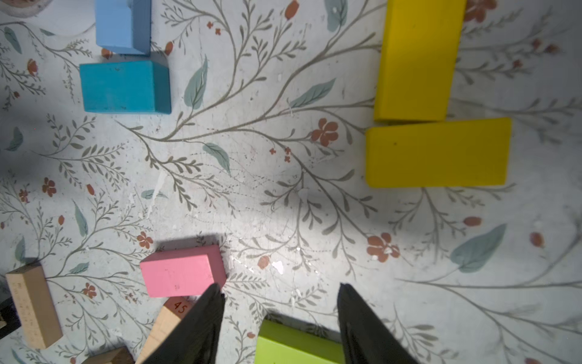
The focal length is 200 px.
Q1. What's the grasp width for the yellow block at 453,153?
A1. 2.9 centimeters.

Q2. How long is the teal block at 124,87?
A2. 6.2 centimeters.

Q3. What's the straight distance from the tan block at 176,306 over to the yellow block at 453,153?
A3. 20.8 centimeters.

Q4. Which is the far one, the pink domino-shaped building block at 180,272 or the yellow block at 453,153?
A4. The pink domino-shaped building block.

